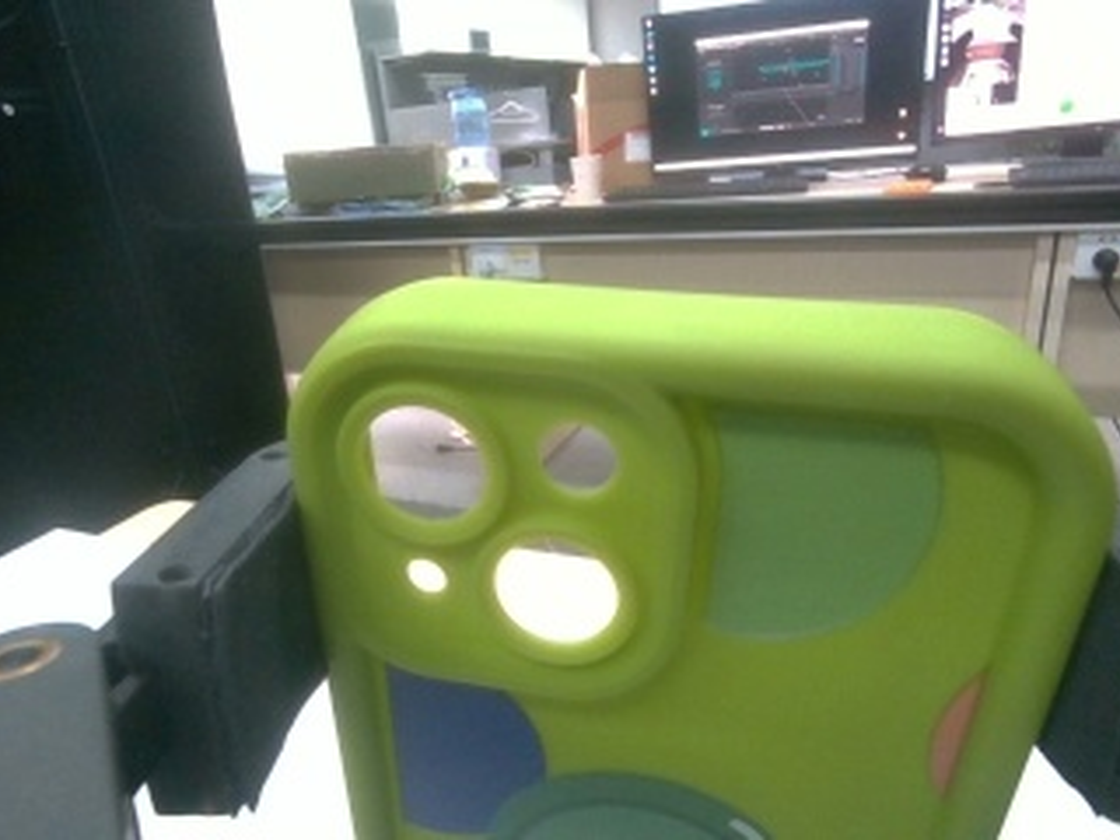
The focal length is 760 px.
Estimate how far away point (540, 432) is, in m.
0.074
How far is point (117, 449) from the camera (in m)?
1.523
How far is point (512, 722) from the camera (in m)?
0.086
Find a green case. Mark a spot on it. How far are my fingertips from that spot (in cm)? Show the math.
Where the fingertips would meet: at (627, 479), depth ≈ 11.2 cm
Green case: at (771, 673), depth ≈ 7.9 cm
Forward = object depth - fingertip depth = 7.9 - 11.2 = -3.3 cm
Right of the fingertips ≈ 1.2 cm
Down from the fingertips ≈ 1.8 cm
Straight-line distance = sqrt(forward^2 + right^2 + down^2) = sqrt((-3.3)^2 + 1.2^2 + 1.8^2) = 3.9 cm
